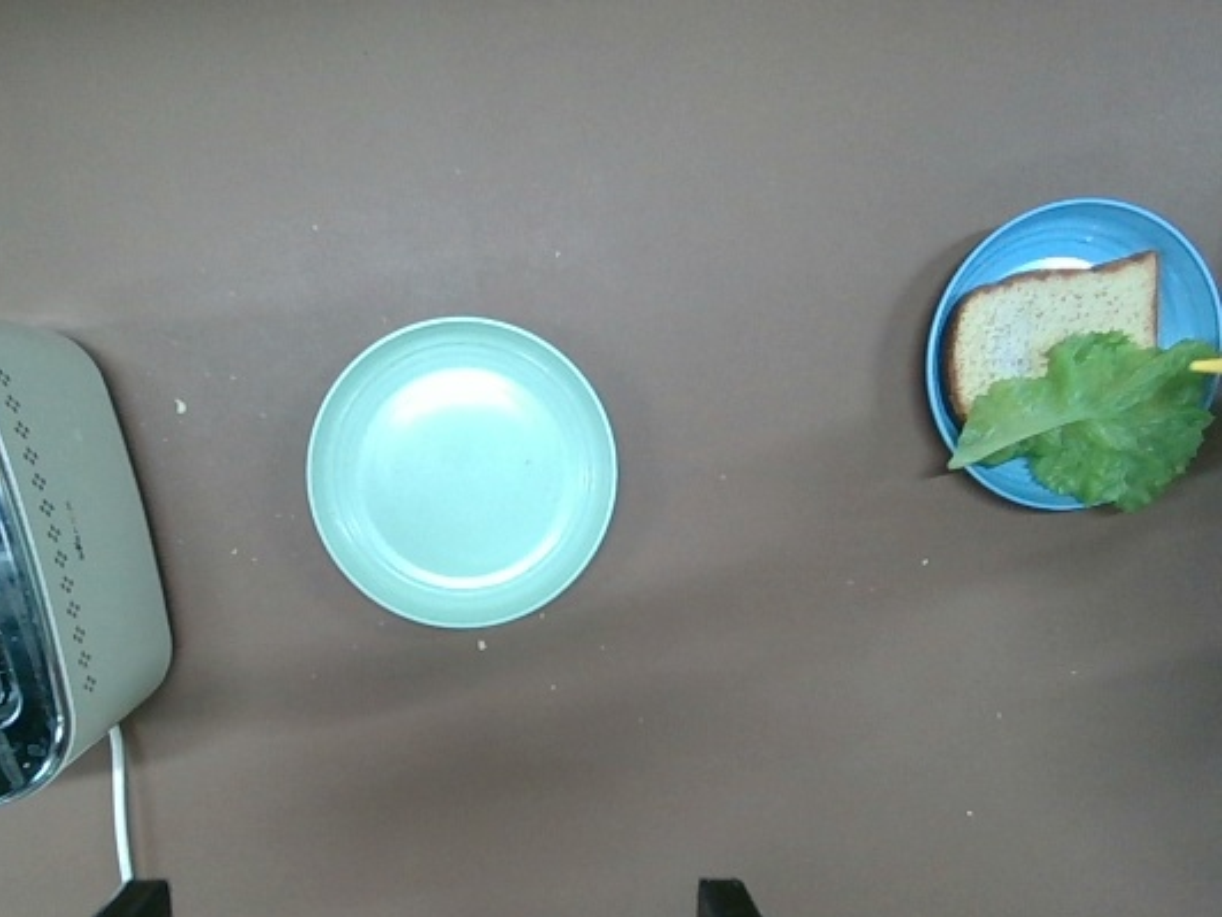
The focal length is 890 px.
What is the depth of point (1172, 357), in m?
0.563
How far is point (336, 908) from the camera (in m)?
0.638
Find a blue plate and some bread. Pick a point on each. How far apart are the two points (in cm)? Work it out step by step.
Blue plate: at (465, 442), depth ≈ 58.5 cm
Bread: at (1004, 327), depth ≈ 57.8 cm
Difference across the image ≈ 36.1 cm
Depth difference = 58.5 − 57.8 = 0.7 cm
Straight-line distance = √(difference across the image² + depth difference²) = √(36.1² + 0.7²) = 36.1 cm
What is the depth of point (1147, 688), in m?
0.638
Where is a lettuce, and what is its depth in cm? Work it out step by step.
Location: (1108, 426)
Opposite edges: (1071, 494), (1099, 333)
Apparent size = √((1099 − 1071)² + (494 − 333)²) = 163 px
True size ≈ 10.5 cm
Distance = focal length × true size ÷ apparent size = 890 × 10.5 ÷ 163 = 57.3 cm
